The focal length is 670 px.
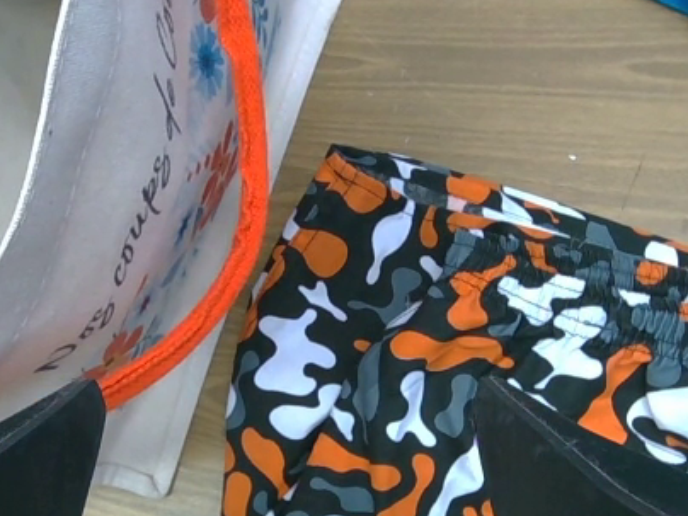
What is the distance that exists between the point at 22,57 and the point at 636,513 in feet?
1.308

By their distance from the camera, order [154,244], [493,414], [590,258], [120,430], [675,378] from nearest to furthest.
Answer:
[493,414]
[154,244]
[675,378]
[590,258]
[120,430]

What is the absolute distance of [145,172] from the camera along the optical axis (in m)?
0.223

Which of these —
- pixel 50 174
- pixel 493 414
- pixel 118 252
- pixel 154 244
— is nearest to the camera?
pixel 493 414

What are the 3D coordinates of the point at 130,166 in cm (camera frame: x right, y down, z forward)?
(-6.8, -2.9, 21.3)

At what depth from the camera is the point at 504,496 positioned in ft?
0.412

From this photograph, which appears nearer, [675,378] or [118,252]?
[118,252]

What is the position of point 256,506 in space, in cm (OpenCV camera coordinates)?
(-4.8, 13.5, 35.2)

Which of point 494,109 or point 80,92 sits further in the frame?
point 494,109

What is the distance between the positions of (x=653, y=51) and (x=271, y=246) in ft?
0.771

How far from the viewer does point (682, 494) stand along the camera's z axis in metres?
0.082

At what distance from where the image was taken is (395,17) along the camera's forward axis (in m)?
0.414

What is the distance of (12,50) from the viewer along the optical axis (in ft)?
1.218

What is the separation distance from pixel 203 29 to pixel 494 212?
0.191 meters

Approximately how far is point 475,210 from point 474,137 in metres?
0.045

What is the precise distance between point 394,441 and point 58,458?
229mm

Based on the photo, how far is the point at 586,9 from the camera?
38.8 centimetres

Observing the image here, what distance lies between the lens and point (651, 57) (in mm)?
375

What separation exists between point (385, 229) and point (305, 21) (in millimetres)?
138

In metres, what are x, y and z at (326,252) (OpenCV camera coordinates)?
(-0.010, -0.002, 0.365)

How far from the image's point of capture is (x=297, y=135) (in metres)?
0.412

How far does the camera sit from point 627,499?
3.17 inches

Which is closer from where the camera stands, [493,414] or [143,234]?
[493,414]
